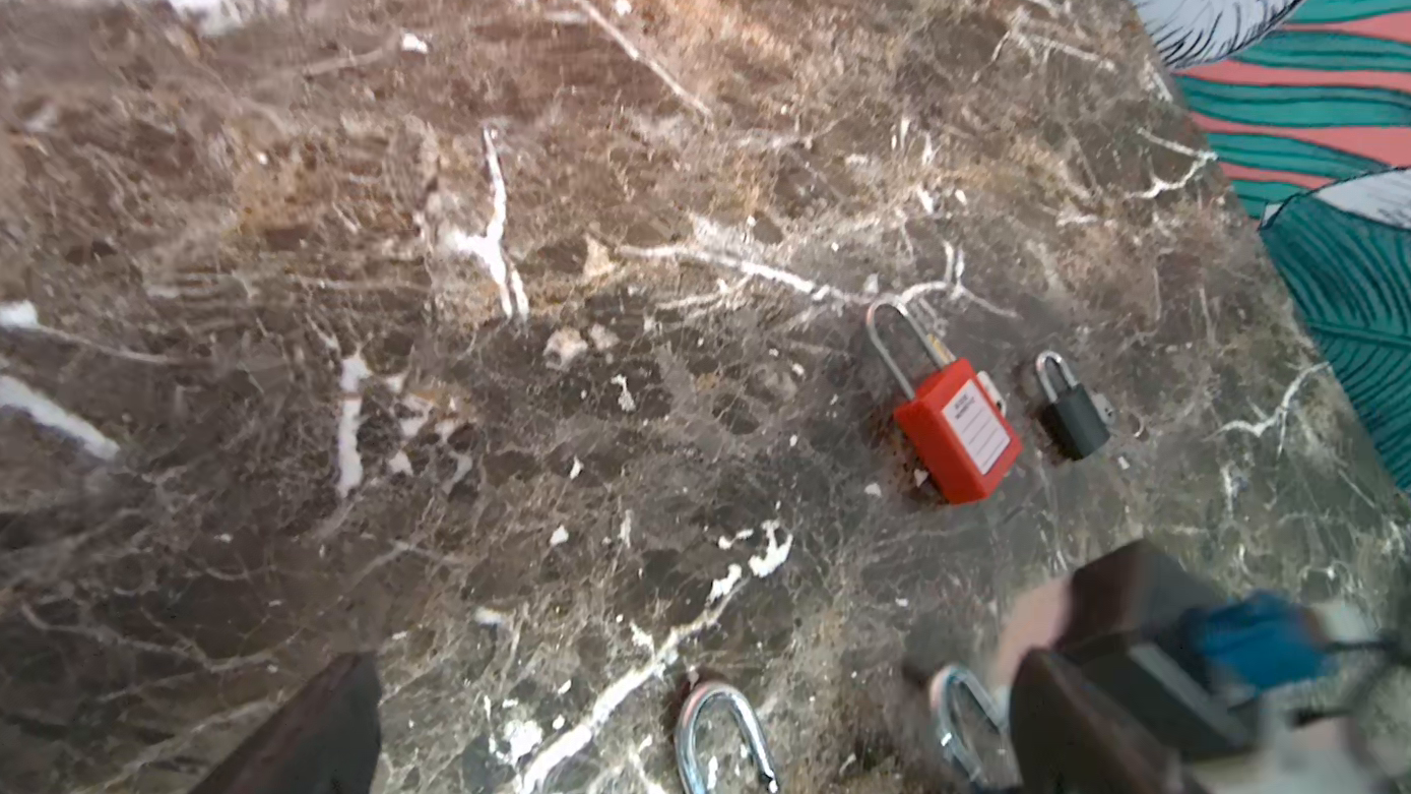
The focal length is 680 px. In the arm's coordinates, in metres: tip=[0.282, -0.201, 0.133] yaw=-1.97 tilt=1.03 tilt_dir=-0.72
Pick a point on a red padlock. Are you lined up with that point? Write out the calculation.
Red padlock: pixel (961, 434)
Where the gripper would land if lowered straight down: (474, 691)
Error right in the image ≈ 0.183 m
Error up in the image ≈ 0.086 m
Image right, in the arm's axes = (cos(yaw), sin(yaw)) = (cos(-1.97), sin(-1.97)) = (-0.389, -0.921)
Image up, in the arm's axes = (-sin(yaw), cos(yaw)) = (0.921, -0.389)
Move = error right × image right + error up × image up = 0.183 × (-0.389, -0.921) + 0.086 × (0.921, -0.389) = (0.008, -0.202) m
Goal = tip + move = (0.282, -0.201) + (0.008, -0.202) = (0.290, -0.403) m
Distance to move = √(0.008² + (-0.202)²) = 0.202 m
Lined up (within 0.02 m)? 0.202 ≥ 0.02, so no
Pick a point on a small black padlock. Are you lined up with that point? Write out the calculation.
Small black padlock: pixel (1069, 417)
Where the gripper would land if lowered straight down: (474, 691)
Error right in the image ≈ 0.273 m
Error up in the image ≈ 0.109 m
Image right, in the arm's axes = (cos(yaw), sin(yaw)) = (cos(-1.97), sin(-1.97)) = (-0.389, -0.921)
Image up, in the arm's axes = (-sin(yaw), cos(yaw)) = (0.921, -0.389)
Move = error right × image right + error up × image up = 0.273 × (-0.389, -0.921) + 0.109 × (0.921, -0.389) = (-0.006, -0.294) m
Goal = tip + move = (0.282, -0.201) + (-0.006, -0.294) = (0.276, -0.495) m
Distance to move = √((-0.006)² + (-0.294)²) = 0.294 m
Lined up (within 0.02 m)? 0.294 ≥ 0.02, so no
